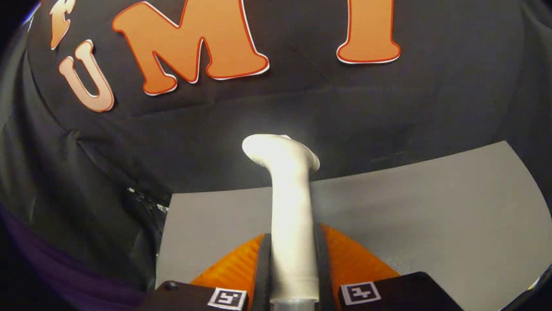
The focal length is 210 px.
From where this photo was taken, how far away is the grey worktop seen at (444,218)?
166 millimetres.
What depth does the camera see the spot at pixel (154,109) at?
577 millimetres.
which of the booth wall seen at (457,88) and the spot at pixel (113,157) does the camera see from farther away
The spot at pixel (113,157).
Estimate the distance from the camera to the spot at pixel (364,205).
203 millimetres.
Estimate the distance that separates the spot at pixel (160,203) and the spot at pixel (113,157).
440 millimetres.
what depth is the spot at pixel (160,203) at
1106 millimetres.
